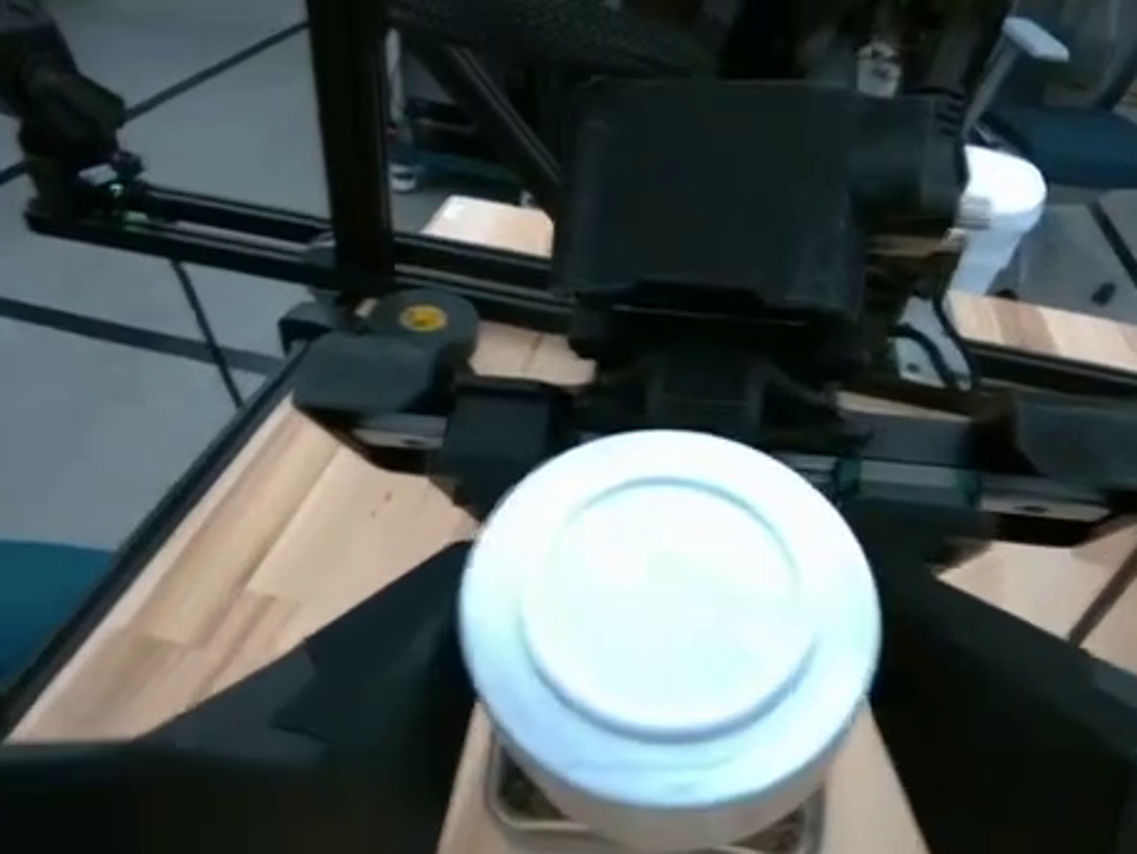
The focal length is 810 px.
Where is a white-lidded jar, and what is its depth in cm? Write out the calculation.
Pixel: (674, 609)
Edge pixels: (521, 483), (820, 781)
Apparent size = √((820 − 521)² + (781 − 483)²) = 422 px
True size ≈ 4.5 cm
Depth = focal length × true size ÷ apparent size = 810 × 4.5 ÷ 422 = 8.6 cm
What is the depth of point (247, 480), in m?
0.461
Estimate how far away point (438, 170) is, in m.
2.628
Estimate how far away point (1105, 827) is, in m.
0.061
